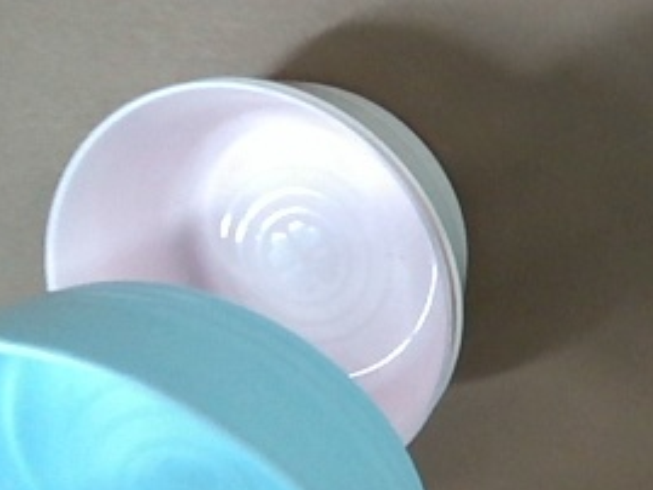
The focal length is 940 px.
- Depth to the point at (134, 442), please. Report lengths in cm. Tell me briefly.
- Estimated at 18.5 cm.
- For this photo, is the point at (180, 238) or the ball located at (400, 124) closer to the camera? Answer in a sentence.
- The camera can't see the ball from here.
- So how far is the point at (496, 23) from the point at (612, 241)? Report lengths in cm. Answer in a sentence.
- I'd say 7.1 cm.
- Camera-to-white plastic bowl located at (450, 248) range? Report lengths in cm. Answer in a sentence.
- The camera is 24.0 cm from the white plastic bowl located at (450, 248).
